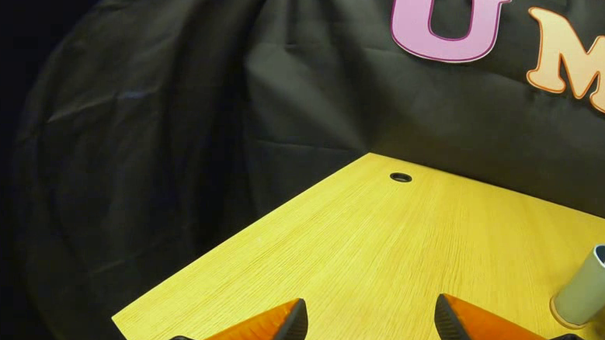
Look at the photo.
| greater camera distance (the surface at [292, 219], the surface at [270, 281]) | the surface at [292, 219] |
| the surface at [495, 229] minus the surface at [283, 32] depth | -0.290 m |
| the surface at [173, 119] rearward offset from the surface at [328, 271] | 0.270 m |
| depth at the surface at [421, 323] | 0.195 m |
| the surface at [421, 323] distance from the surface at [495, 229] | 0.296 m |
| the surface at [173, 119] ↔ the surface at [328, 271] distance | 0.536 m |
